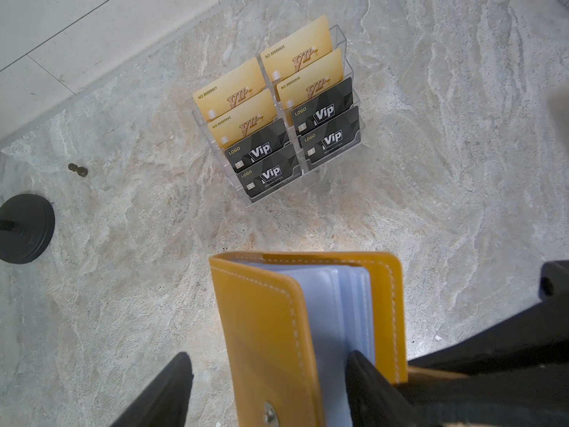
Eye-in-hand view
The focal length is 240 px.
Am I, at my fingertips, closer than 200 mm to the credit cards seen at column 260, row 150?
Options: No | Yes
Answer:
No
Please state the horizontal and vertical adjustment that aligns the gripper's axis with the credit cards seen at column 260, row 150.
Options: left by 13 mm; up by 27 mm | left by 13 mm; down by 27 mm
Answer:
left by 13 mm; up by 27 mm
